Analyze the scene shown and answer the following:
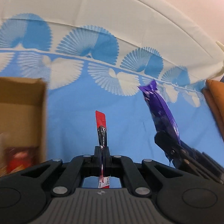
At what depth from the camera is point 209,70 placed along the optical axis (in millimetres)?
878

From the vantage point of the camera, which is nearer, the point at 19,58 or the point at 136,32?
the point at 19,58

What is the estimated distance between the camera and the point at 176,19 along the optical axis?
55.4 cm

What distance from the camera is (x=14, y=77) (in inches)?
11.23

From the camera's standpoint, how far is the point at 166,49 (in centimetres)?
66.9

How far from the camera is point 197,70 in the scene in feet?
2.746

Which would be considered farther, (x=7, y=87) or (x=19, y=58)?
(x=19, y=58)

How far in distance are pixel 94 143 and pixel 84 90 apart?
0.676 feet

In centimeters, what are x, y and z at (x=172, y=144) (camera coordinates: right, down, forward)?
(9.0, 4.7, 18.9)

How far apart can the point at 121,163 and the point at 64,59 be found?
532mm

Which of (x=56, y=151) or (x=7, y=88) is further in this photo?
(x=56, y=151)

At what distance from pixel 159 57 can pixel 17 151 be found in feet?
2.457

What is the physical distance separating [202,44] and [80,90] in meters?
0.815

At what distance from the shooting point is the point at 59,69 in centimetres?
51.3

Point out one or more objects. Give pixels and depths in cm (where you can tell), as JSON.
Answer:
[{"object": "cardboard box", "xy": [12, 87], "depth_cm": 29.5}, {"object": "purple bar", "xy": [161, 110]}]

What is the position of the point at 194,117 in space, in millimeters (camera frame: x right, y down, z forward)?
(515, 28, 763)

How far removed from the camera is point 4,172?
0.736 ft

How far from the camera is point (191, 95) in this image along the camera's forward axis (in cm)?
89.4
